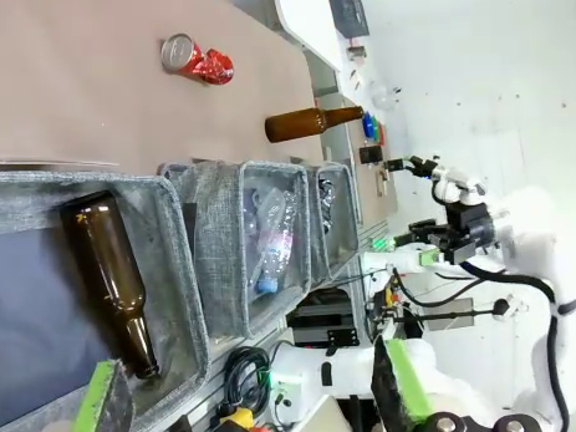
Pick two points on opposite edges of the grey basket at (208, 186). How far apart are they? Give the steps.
Physical span ≈ 20.1 cm
Opposite edges: (234, 164), (240, 335)
Span in pixels = √((240 − 234)² + (335 − 164)²) = 171 px
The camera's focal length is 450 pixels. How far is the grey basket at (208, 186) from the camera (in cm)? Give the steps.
Distance = focal length × physical span / span in pixels = 450 × 20.1 / 171 = 52.9 cm
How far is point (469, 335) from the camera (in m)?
3.33
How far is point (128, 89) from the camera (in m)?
0.52
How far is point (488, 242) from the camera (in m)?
0.73
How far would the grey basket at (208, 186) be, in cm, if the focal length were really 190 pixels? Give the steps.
Distance = focal length × physical span / span in pixels = 190 × 20.1 / 171 = 22.3 cm
